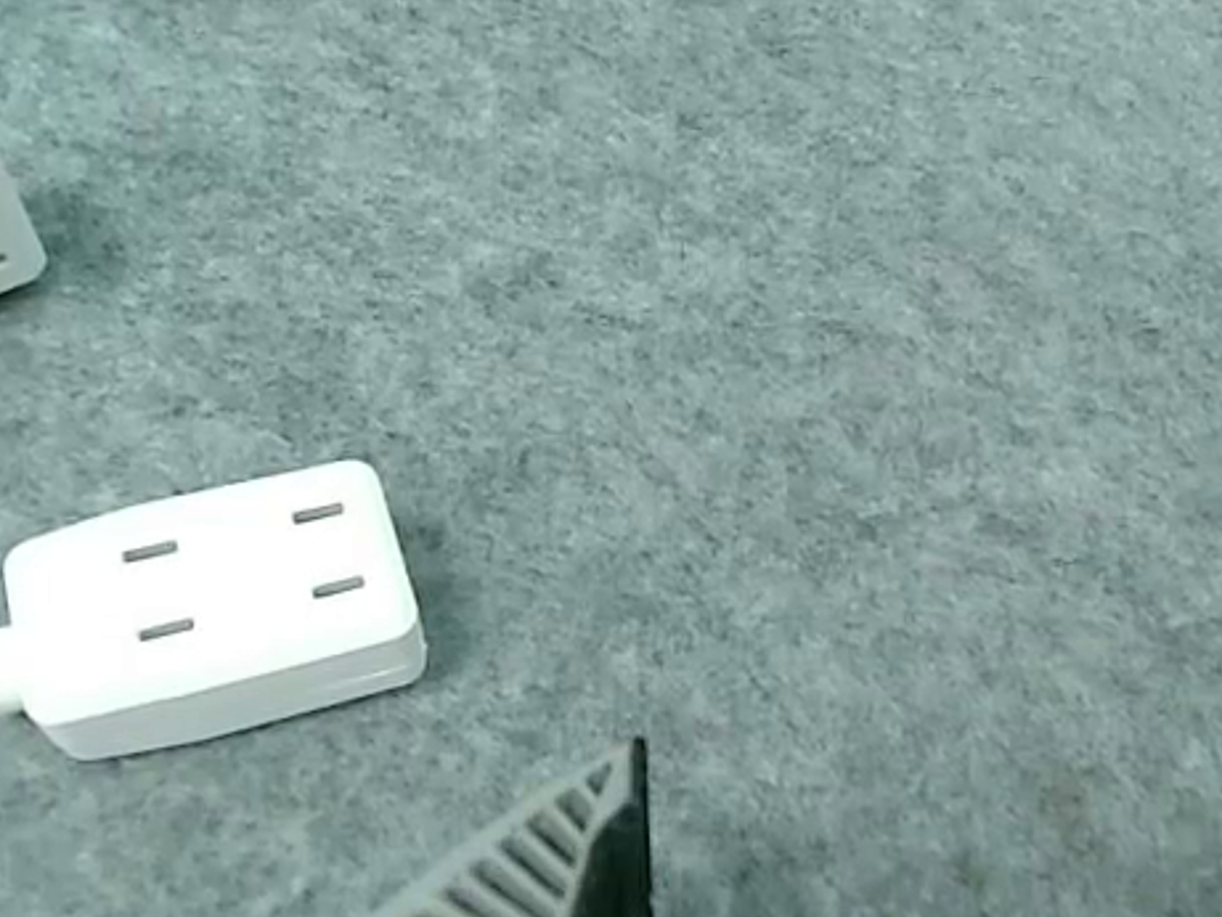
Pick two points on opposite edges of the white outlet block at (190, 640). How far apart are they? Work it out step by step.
Physical span ≈ 3.3 cm
Endpoints: (156, 503), (215, 737)
Span in pixels = √((215 - 156)² + (737 - 503)²) = 241 px
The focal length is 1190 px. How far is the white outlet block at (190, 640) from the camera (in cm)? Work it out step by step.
Distance = focal length × physical span / span in pixels = 1190 × 3.3 / 241 = 16.3 cm
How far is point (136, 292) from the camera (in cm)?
20.2
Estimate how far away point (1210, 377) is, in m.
0.27
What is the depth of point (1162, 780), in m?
0.21
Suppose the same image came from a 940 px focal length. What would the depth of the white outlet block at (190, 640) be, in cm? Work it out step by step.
Distance = focal length × physical span / span in pixels = 940 × 3.3 / 241 = 12.9 cm
